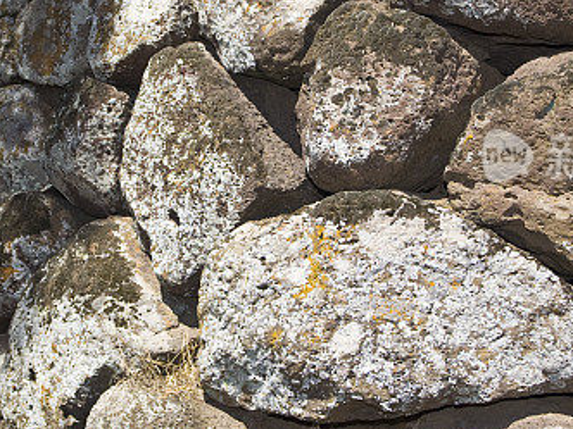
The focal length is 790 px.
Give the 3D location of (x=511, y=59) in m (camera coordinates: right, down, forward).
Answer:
(0.55, -0.39, 2.03)

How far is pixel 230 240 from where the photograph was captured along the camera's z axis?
2102mm

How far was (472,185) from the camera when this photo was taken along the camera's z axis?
6.33 ft

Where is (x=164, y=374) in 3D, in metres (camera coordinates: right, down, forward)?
(-0.35, 0.45, 2.24)

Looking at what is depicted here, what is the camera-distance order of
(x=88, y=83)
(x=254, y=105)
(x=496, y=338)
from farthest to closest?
(x=88, y=83)
(x=254, y=105)
(x=496, y=338)

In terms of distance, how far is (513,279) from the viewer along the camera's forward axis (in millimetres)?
1863

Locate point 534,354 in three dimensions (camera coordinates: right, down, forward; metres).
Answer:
(0.53, 0.30, 1.83)

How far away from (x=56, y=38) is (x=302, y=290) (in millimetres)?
1446

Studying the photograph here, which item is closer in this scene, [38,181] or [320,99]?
[320,99]

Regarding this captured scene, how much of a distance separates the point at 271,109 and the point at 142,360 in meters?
0.81

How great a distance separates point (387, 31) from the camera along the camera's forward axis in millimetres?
1970

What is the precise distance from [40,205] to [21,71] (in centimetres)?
54

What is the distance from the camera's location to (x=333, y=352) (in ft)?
6.23

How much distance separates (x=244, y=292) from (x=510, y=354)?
0.62 m

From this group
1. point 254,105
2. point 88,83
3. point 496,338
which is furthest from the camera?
point 88,83

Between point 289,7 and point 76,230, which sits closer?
point 289,7

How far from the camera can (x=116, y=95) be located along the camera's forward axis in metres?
2.52

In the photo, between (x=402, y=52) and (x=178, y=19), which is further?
(x=178, y=19)

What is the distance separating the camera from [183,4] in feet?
7.72

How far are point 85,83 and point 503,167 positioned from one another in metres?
1.43

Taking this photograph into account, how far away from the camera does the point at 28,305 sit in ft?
8.44

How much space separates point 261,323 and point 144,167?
2.07 feet

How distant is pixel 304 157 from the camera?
6.93ft
